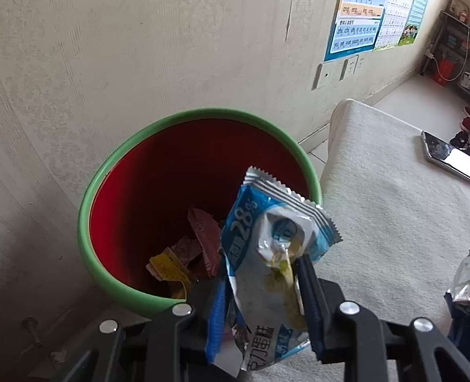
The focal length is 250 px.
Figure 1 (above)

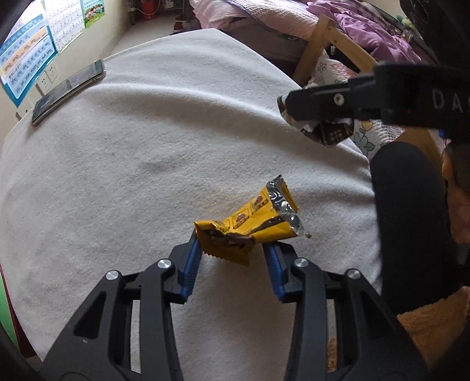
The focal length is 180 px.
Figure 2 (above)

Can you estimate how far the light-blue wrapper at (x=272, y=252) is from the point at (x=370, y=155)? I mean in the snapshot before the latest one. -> 10.6 inches
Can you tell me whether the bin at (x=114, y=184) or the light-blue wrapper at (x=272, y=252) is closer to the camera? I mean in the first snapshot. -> the light-blue wrapper
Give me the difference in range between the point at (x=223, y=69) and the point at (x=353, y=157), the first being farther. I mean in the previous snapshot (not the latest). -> 5.0 inches
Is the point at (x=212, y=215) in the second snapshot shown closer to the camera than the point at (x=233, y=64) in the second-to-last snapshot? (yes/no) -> yes
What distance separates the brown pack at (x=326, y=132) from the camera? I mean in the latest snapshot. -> 3.9 inches
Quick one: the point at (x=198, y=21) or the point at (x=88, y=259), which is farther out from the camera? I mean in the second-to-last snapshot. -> the point at (x=198, y=21)
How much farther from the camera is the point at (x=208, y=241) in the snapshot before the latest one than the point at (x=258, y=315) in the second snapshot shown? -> 10.5 inches
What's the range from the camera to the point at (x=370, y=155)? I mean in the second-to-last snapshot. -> 11.8 inches
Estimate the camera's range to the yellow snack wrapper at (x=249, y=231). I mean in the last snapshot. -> 4.0 inches
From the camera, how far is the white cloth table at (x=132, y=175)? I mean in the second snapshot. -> 5.3 inches
